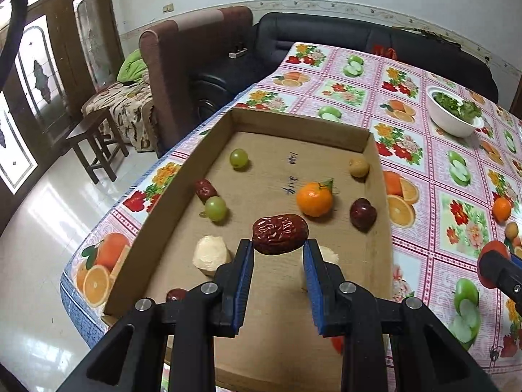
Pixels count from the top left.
Q1. Jaw opening for the wrinkled dark red date at pixel (279, 234) (cm)? Answer in JSON.
A1. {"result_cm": 2.1}

Q2. Okay, and how long is the wrinkled dark red date at pixel (279, 234) (cm)? Answer in JSON.
A2. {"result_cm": 3.1}

